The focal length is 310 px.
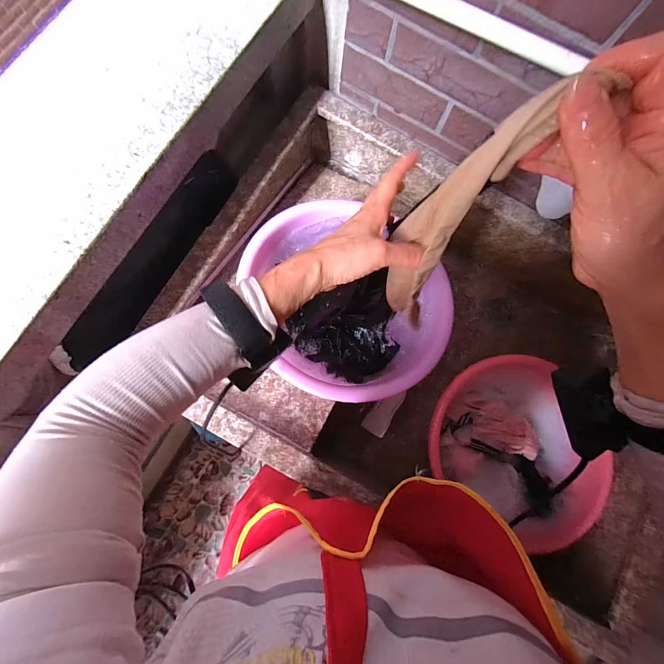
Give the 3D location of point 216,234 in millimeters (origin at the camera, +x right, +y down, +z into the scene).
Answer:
(-188, -159, 514)

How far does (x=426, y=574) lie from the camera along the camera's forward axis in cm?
20.0

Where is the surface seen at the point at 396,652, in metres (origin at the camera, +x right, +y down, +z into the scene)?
(0.033, 0.166, 0.163)

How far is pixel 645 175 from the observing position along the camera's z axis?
14.0 cm

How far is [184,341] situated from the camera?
220 millimetres

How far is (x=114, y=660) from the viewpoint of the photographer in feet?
0.423

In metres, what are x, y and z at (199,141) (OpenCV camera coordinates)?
(-0.168, -0.242, 0.399)

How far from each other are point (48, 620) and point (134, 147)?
406 mm

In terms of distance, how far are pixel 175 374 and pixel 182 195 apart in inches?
16.22

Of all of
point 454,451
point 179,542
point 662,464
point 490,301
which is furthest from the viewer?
point 179,542

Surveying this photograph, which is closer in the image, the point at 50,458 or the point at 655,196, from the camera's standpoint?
the point at 655,196

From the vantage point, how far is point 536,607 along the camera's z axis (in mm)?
202

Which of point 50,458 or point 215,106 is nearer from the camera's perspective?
point 50,458

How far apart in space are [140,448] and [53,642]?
0.099m

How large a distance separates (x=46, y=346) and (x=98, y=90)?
29.6 centimetres

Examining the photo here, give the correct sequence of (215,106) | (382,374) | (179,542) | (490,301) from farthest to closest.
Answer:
(179,542) > (490,301) > (382,374) > (215,106)

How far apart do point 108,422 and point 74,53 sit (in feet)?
1.456

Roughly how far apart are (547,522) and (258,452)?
580mm

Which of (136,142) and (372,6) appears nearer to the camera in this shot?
(136,142)

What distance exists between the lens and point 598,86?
0.455ft

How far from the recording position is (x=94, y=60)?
362 millimetres

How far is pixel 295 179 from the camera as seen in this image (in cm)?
67.2

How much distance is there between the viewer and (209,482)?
1210 mm
